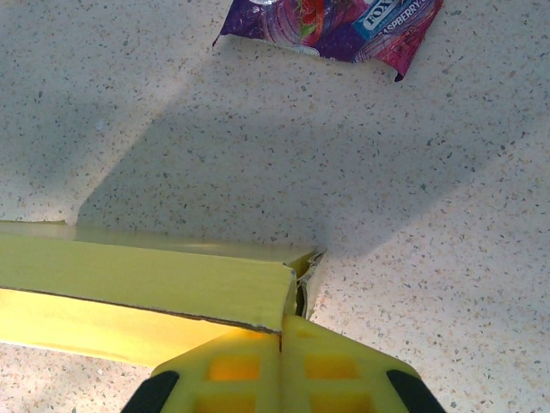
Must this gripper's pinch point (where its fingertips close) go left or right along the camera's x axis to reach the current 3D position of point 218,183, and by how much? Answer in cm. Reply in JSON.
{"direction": "left", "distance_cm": 4.5}

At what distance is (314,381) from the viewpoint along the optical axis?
0.061 meters

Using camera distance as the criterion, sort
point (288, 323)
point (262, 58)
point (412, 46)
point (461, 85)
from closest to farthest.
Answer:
1. point (288, 323)
2. point (412, 46)
3. point (461, 85)
4. point (262, 58)

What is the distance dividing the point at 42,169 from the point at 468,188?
329 mm

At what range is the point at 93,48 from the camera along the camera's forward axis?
0.279m

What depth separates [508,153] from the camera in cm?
22.6

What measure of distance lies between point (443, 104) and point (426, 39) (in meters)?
0.050

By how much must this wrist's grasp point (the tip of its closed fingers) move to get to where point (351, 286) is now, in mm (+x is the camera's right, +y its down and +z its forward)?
(51, 19, 140)

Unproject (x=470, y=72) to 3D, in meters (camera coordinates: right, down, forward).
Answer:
(0.137, -0.096, 0.234)

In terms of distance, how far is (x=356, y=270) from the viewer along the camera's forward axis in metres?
0.233

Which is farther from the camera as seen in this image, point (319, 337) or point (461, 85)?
point (461, 85)

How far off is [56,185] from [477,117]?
325mm

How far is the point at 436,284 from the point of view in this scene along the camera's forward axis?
225 millimetres

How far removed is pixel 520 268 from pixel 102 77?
34.2 centimetres

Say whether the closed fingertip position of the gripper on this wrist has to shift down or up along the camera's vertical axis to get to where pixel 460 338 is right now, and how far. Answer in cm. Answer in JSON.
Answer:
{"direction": "down", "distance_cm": 5.0}

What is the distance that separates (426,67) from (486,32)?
47 mm

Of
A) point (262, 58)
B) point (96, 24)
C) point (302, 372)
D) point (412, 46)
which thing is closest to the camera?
point (302, 372)

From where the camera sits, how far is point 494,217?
224mm

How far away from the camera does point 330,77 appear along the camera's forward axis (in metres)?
0.248

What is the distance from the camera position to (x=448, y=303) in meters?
0.223

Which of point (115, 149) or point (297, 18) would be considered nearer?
point (297, 18)

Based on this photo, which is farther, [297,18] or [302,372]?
[297,18]

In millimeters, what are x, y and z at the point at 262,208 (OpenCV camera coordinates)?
(-10, -1, 247)

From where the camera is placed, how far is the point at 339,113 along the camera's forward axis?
245 mm

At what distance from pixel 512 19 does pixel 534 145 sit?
9.1cm

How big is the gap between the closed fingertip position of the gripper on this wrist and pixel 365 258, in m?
0.153

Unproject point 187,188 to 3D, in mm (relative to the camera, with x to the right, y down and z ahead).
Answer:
(-67, -16, 256)
